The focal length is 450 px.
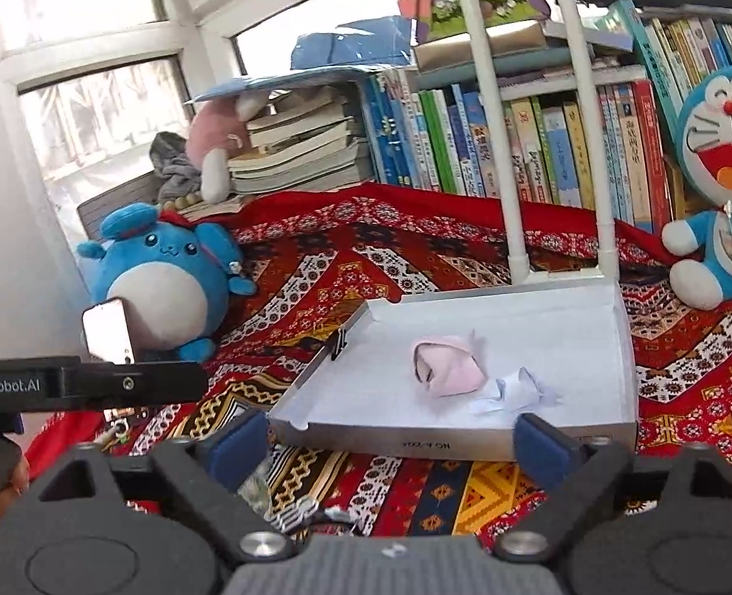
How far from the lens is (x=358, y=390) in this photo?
0.433m

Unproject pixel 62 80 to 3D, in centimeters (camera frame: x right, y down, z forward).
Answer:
(-51.2, -36.2, 55.1)

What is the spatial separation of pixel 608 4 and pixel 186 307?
0.679 m

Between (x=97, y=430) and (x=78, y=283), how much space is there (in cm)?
22.2

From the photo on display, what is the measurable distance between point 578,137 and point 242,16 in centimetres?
66.9

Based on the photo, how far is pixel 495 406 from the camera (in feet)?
1.144

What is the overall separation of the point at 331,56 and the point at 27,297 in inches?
23.55

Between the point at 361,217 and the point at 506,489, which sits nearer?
the point at 506,489

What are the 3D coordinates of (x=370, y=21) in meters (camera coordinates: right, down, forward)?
(0.000, -0.462, 0.646)

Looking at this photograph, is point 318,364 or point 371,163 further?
point 371,163

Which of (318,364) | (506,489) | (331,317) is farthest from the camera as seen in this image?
(331,317)

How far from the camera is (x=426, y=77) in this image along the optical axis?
1.610 ft

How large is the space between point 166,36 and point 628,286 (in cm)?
90.1

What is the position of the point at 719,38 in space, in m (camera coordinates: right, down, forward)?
(0.420, -0.322, 0.343)

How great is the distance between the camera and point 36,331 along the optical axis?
50.1 centimetres

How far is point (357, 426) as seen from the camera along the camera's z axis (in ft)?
1.094

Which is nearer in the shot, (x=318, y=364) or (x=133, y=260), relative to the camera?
(x=318, y=364)

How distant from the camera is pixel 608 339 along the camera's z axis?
37.6 cm

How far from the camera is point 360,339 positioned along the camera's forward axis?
20.21 inches

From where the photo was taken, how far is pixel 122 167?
67.7 centimetres

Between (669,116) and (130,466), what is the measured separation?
0.563m

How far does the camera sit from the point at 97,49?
1.910ft

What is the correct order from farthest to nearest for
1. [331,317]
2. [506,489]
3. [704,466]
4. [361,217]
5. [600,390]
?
[331,317]
[361,217]
[600,390]
[506,489]
[704,466]
